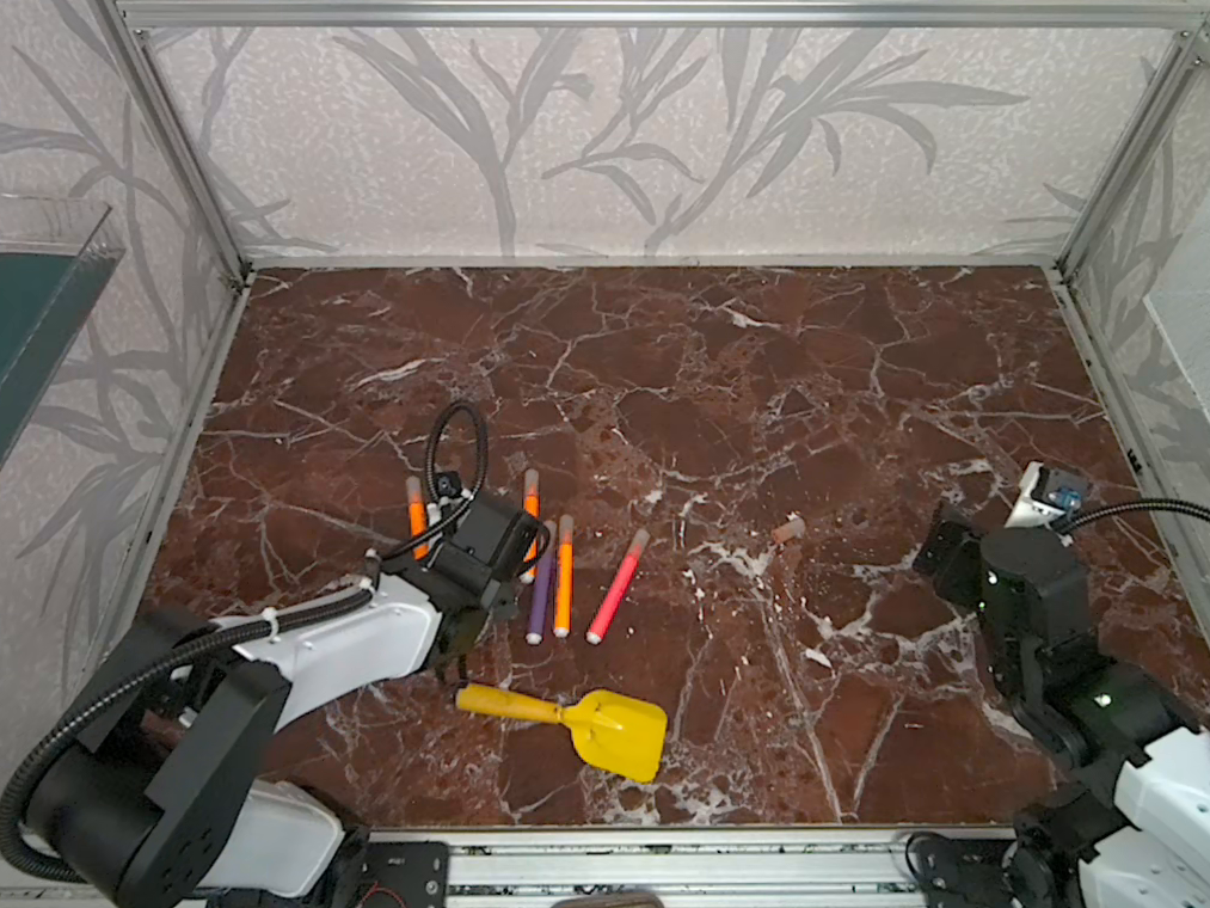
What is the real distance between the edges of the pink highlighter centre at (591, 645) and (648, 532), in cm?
13.4
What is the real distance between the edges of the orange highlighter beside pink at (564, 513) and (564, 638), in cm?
13.5
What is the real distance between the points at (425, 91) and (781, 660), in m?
0.763
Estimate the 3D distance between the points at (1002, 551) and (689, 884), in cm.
40.8
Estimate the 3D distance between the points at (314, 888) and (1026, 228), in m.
1.151
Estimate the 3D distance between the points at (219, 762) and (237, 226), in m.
0.923
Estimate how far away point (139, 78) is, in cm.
100.6
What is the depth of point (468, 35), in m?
1.016
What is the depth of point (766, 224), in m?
1.243
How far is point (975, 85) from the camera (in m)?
1.074
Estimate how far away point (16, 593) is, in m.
0.840
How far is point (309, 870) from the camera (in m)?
0.622
